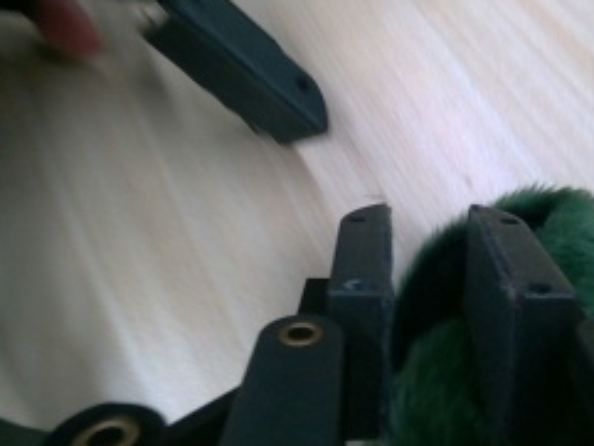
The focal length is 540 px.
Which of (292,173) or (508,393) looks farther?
(292,173)

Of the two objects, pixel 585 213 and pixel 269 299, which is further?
pixel 269 299

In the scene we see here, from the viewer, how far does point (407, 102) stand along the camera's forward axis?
0.447 ft

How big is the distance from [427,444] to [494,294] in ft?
0.084

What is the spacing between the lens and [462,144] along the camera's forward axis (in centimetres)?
12.9

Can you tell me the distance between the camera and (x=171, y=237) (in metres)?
0.134

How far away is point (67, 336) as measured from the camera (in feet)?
0.426

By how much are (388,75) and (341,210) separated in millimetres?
41

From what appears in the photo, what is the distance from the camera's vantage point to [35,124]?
154 millimetres

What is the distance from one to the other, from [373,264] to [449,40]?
0.302 feet

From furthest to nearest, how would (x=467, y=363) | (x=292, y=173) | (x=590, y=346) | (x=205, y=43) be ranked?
(x=292, y=173)
(x=205, y=43)
(x=467, y=363)
(x=590, y=346)

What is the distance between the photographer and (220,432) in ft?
0.209

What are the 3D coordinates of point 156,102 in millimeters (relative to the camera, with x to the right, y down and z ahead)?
(-37, -33, 150)

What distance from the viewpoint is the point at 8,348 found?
0.131 m

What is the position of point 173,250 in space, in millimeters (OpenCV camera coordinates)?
(-29, 6, 133)

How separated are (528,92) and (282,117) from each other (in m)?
0.065

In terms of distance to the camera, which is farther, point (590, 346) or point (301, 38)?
point (301, 38)

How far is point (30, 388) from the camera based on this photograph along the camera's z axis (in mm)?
127

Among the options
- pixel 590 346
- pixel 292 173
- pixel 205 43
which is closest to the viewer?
pixel 590 346

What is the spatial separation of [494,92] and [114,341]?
110 mm

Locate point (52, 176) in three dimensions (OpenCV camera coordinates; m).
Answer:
(-0.062, -0.012, 0.147)

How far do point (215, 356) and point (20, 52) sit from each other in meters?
0.108

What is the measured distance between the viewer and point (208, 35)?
4.30 inches
